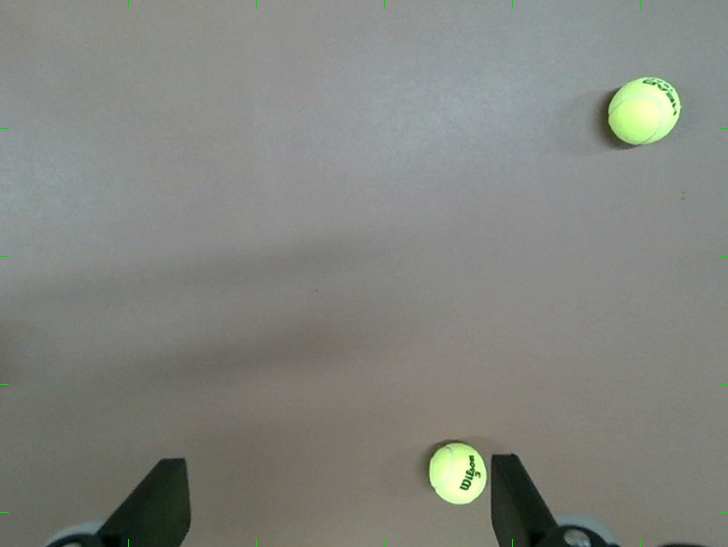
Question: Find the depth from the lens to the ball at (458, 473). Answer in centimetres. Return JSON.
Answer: {"answer_cm": 58.5}

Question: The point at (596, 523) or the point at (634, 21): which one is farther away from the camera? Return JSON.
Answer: {"answer": "point at (596, 523)"}

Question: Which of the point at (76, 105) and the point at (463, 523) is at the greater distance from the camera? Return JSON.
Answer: {"answer": "point at (463, 523)"}

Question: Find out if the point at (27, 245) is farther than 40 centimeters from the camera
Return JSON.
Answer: {"answer": true}

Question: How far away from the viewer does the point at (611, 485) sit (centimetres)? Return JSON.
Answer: {"answer_cm": 64.3}

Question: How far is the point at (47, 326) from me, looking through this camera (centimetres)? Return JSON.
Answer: {"answer_cm": 61.5}

